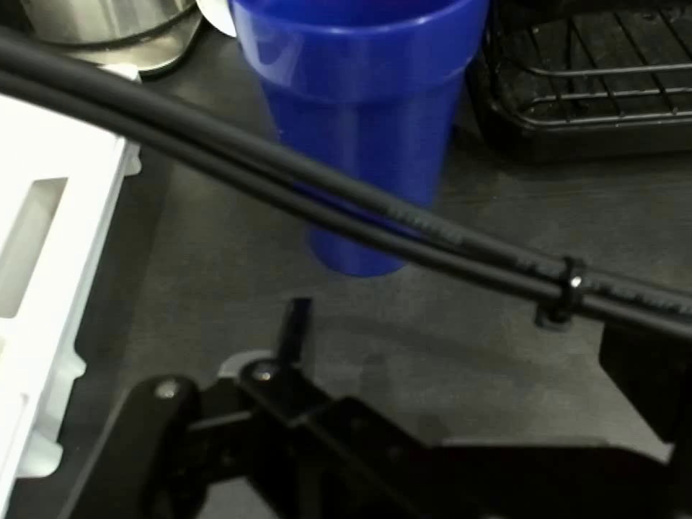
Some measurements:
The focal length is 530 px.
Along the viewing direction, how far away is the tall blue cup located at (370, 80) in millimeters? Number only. 165
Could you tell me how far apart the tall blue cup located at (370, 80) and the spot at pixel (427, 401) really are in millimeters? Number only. 144
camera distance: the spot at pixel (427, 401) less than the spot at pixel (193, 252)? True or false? true
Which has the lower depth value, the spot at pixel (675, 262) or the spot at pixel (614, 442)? spot at pixel (614, 442)
